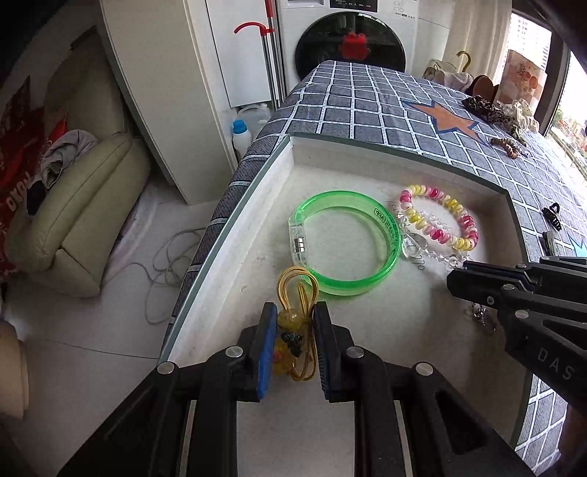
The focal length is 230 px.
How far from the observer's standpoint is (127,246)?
0.857 meters

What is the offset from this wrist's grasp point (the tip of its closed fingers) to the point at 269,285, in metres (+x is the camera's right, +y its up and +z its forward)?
(-0.017, 0.013, 0.012)

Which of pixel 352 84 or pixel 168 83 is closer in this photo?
pixel 352 84

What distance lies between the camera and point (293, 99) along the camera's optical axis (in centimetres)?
28.7

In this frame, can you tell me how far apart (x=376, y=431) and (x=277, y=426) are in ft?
0.260

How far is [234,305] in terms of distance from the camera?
0.451ft

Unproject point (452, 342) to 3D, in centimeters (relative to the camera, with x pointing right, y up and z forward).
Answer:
(9.9, -5.8, 11.0)

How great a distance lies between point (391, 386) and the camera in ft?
0.208

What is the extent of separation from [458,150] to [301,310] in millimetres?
276

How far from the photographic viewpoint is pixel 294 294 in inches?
5.29

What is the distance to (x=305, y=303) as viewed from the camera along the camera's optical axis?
4.86 inches

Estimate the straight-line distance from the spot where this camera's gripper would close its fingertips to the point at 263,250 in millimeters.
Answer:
49

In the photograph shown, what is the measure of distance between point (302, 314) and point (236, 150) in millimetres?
915

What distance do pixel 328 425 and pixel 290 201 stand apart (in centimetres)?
16.0

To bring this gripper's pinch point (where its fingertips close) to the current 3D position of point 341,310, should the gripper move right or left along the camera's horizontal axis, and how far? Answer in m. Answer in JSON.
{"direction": "right", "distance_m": 0.027}

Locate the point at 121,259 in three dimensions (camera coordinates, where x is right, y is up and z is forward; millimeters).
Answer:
(-807, -40, 823)

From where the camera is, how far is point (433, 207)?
0.161 m

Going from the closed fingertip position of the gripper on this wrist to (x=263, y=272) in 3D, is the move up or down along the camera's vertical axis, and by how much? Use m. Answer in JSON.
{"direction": "up", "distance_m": 0.020}

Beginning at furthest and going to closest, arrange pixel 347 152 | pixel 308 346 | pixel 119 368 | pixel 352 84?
pixel 119 368
pixel 352 84
pixel 347 152
pixel 308 346

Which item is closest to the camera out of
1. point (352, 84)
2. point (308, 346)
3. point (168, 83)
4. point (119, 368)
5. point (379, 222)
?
point (308, 346)

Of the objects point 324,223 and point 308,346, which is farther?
point 324,223

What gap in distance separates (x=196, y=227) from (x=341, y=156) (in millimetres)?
845

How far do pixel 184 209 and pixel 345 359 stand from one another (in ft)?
3.433

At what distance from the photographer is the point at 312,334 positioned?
11.7cm

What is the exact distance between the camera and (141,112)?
51.8 cm

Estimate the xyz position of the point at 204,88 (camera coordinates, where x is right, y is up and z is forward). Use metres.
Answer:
(-0.282, 0.498, 0.523)

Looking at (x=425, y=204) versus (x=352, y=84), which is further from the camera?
(x=352, y=84)
